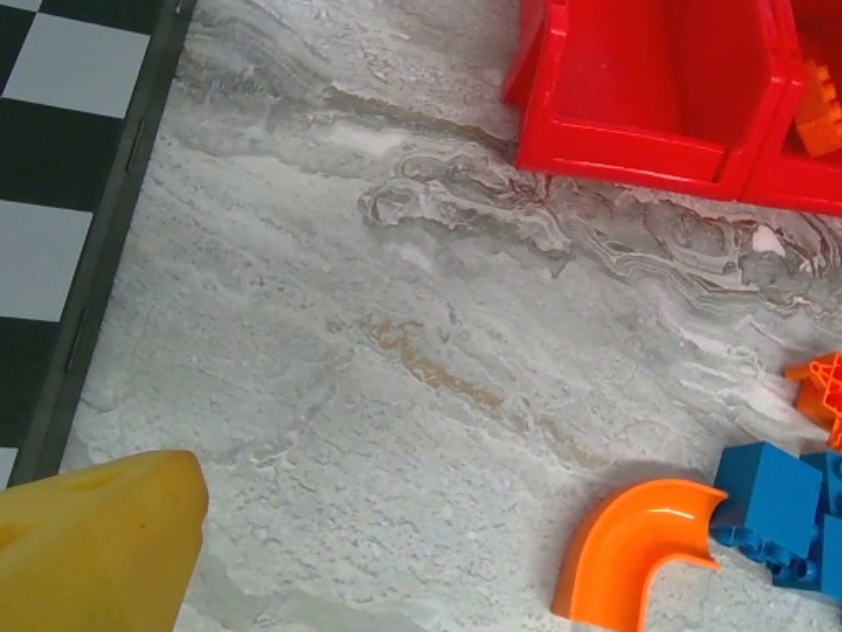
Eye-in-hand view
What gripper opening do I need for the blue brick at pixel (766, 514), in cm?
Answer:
roughly 3.8cm
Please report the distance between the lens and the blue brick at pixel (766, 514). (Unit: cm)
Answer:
The blue brick at pixel (766, 514) sits about 27.1cm away.
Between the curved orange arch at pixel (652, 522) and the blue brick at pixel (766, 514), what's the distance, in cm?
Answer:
Close to 4.8cm.
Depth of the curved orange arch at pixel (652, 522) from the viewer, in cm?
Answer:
I'd estimate 27.5cm.
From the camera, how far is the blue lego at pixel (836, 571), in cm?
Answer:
About 26.9cm from the camera.
